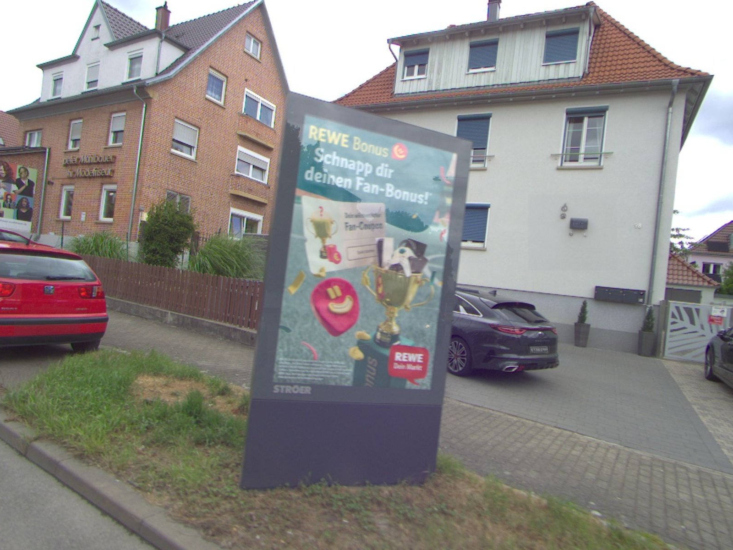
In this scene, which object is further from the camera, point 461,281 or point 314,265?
point 461,281

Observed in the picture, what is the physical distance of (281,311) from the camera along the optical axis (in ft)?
9.63

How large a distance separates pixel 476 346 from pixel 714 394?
15.9ft

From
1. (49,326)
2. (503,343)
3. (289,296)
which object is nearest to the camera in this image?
(289,296)

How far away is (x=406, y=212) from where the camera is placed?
3209 mm

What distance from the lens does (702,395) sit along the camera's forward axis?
7889 millimetres

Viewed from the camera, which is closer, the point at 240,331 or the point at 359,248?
the point at 359,248

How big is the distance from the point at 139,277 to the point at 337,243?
8.60 metres

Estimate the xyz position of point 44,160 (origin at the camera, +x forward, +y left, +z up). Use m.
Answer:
(23.69, 16.24, 5.55)

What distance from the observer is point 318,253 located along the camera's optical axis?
3048 mm

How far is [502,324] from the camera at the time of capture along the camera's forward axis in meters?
7.04

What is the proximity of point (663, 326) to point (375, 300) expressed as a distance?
11321 mm

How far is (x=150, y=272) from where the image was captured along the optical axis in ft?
33.3

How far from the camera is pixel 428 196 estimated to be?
10.7ft

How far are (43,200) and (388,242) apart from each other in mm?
26162

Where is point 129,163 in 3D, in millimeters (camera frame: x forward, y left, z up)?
(19884, 10076, 4572)

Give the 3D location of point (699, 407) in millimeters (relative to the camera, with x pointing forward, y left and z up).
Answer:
(6977, -5347, -2043)

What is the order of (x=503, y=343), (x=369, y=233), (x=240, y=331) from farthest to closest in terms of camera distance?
(x=240, y=331)
(x=503, y=343)
(x=369, y=233)

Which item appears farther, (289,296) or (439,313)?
(439,313)

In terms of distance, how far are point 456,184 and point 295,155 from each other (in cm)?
119

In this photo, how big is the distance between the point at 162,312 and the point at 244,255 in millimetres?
2179

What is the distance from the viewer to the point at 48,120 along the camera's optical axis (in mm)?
24113

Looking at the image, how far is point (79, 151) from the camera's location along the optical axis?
2213cm
